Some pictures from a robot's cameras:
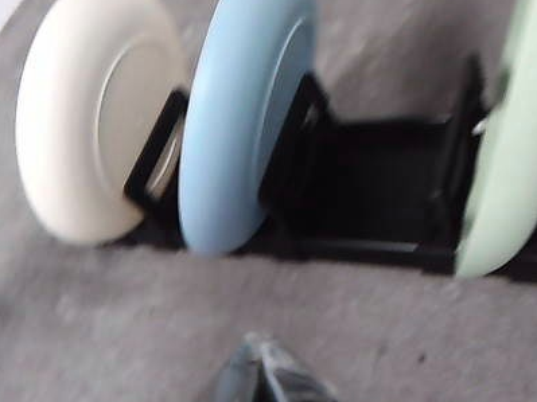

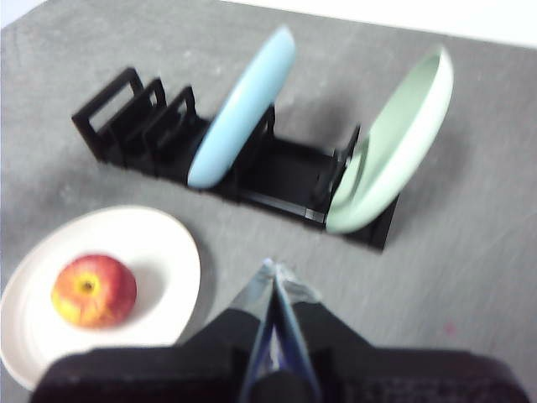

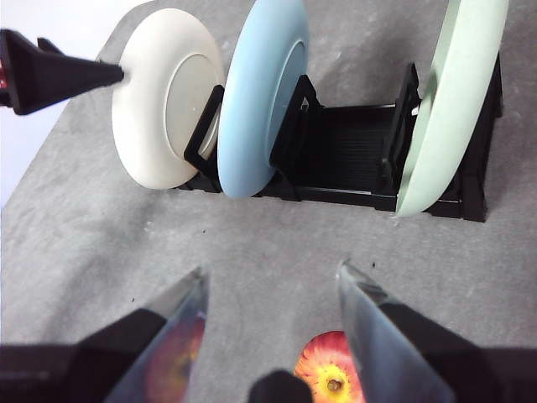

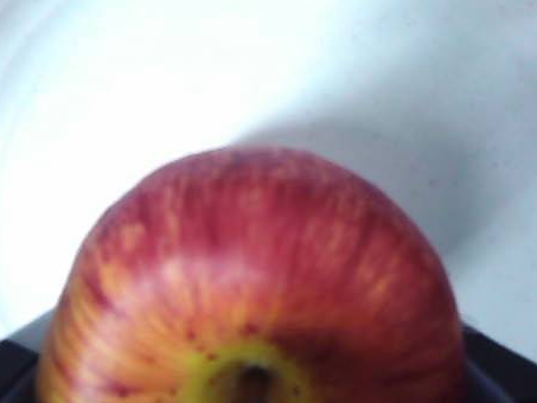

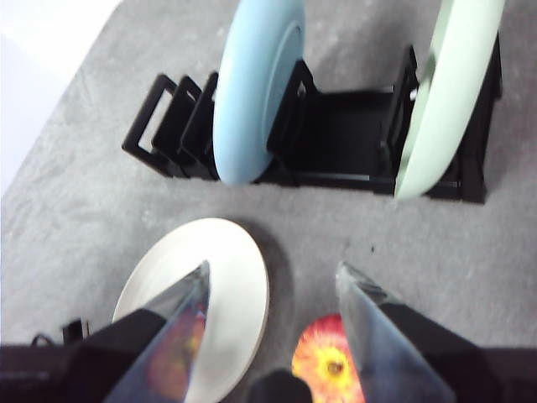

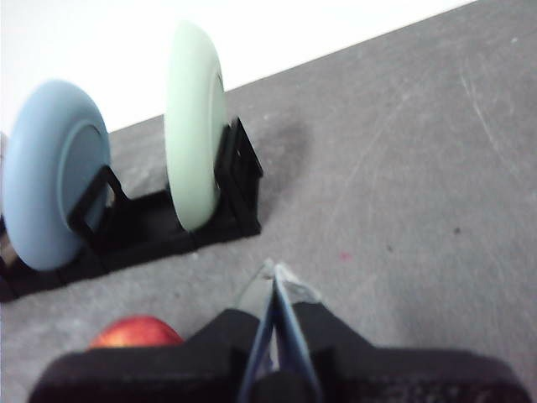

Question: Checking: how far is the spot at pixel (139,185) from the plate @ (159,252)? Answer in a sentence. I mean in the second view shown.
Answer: It comes to 11.9 centimetres.

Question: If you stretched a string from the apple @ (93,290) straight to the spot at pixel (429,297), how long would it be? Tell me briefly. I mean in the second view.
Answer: Around 31.8 centimetres, point to point.

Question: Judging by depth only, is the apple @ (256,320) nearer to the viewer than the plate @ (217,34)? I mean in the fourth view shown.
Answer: Yes.

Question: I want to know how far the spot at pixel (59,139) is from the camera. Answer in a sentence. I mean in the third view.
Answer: The depth is 79.5 centimetres.

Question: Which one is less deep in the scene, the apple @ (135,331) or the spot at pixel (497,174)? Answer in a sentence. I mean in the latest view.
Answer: The apple @ (135,331) is closer to the camera.

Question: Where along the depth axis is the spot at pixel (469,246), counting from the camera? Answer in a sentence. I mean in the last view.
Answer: The spot at pixel (469,246) sits about 28.5 centimetres away.

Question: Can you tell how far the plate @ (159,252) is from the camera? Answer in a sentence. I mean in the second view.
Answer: It's about 42.4 centimetres away.

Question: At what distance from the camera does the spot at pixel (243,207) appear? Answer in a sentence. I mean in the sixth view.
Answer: It's about 36.9 centimetres away.

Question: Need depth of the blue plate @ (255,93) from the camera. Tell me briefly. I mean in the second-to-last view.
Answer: Looks like 28.4 centimetres.

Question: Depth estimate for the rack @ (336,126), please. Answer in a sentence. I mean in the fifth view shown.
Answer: It's roughly 42.0 centimetres from the lens.

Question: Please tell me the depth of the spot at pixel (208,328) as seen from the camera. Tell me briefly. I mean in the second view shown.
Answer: Close to 8.7 centimetres.

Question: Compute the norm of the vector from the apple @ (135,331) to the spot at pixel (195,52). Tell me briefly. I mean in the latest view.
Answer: 21.6 centimetres or so.

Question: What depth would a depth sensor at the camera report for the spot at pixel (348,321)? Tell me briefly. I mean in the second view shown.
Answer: 37.1 centimetres or so.

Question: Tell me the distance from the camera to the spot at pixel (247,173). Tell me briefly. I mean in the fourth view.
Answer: Roughly 7.9 centimetres from the viewpoint.

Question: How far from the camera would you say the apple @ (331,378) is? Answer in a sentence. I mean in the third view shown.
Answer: I'd estimate 26.2 centimetres.

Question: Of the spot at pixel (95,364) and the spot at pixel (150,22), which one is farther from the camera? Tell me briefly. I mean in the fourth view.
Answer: Looks like the spot at pixel (150,22).

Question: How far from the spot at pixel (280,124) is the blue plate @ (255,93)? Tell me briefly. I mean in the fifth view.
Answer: Around 8.7 centimetres, point to point.

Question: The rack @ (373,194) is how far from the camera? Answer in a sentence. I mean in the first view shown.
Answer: The rack @ (373,194) sits about 42.8 centimetres away.

